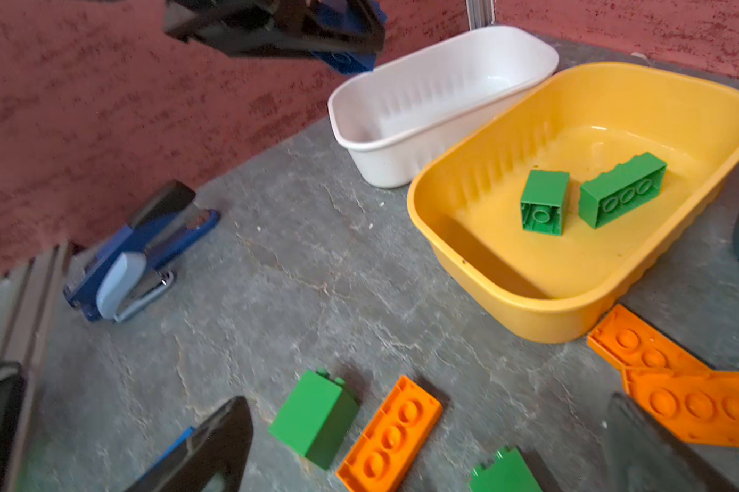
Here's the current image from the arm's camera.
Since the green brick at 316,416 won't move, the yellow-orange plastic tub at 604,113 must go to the left in the image to meet it.
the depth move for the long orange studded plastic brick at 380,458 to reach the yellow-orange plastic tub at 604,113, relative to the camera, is farther
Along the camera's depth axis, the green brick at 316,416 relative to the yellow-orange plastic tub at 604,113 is closer.
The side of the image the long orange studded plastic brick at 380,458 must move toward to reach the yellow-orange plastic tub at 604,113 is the right.
